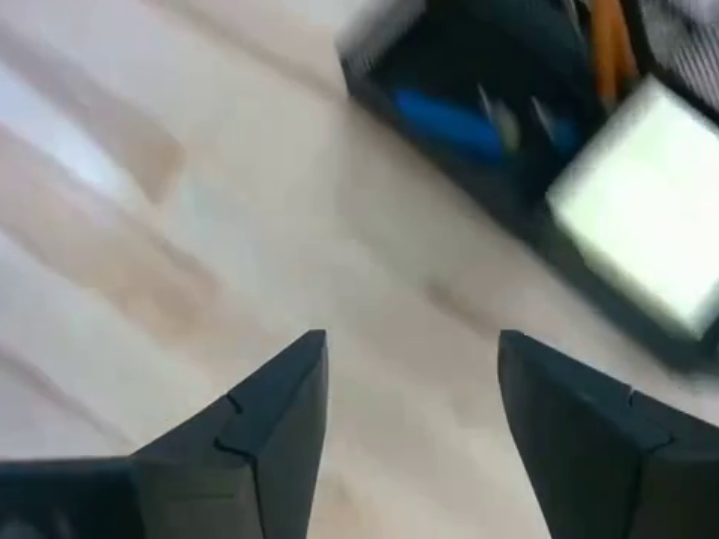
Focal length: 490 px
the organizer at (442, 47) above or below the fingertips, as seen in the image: above
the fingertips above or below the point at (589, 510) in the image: above
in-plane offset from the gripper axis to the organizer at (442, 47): 2.0 cm to the right, 7.3 cm up
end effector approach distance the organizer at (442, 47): 15.3 cm
